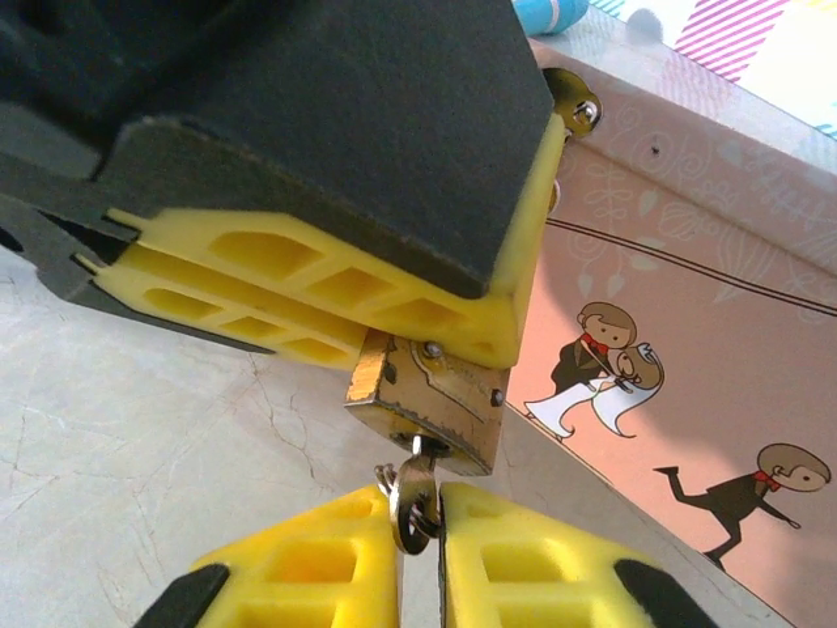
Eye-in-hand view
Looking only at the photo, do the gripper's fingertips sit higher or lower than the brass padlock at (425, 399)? Lower.
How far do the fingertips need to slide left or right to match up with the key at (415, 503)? Left 0.1 cm.
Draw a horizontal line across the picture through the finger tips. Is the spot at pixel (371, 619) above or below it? Below.
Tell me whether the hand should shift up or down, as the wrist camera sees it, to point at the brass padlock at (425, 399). Up.
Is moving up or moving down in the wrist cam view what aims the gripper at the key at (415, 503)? Up.
